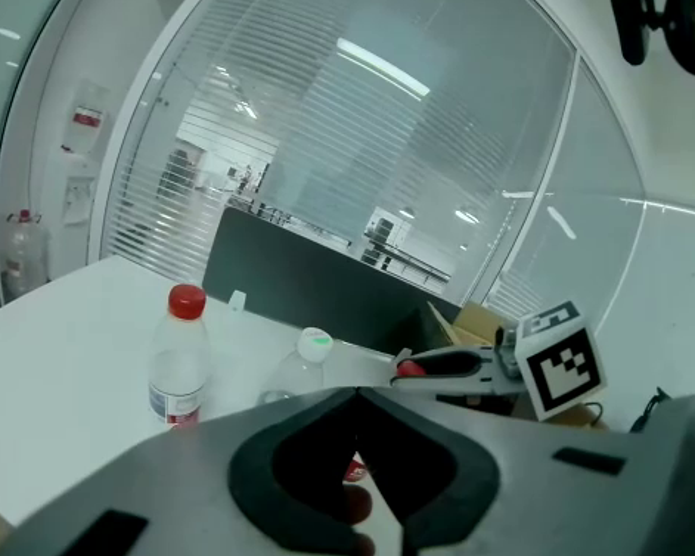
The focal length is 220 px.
Give an estimate of the distance between the point at (461, 120) and the point at (340, 260). Give it in cm.
=> about 57.1 cm
Which one is deeper in the image, the point at (374, 112) or the point at (362, 345)?
=> the point at (362, 345)
Next, the distance between the point at (317, 124) and the point at (362, 345). Give it in cm.
=> about 65.2 cm
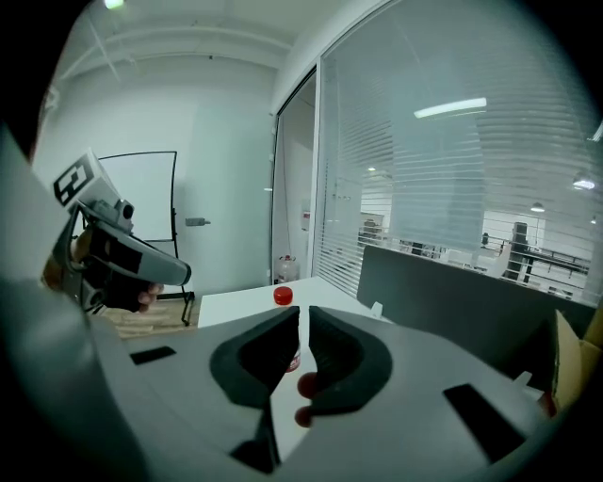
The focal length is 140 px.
Give an estimate of the distance between the point at (321, 171) and the point at (176, 200). Give it in cm.
=> about 136.5 cm
Which one is deeper in the image, the point at (257, 119) or the point at (310, 184)?
=> the point at (310, 184)
Next, the distance between the point at (310, 184) and the point at (252, 334). Give it in cm.
=> about 225.1 cm
